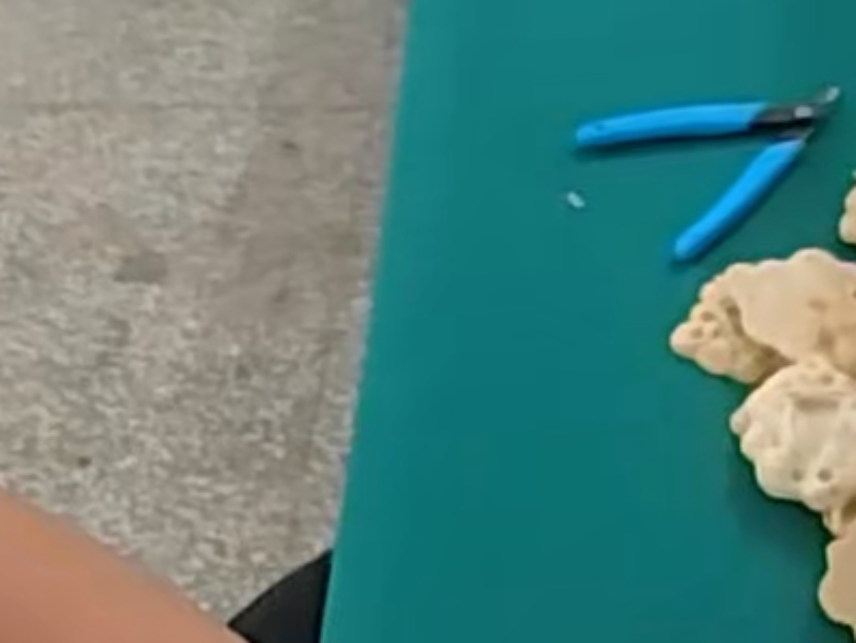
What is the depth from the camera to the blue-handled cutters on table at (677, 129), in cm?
72.1
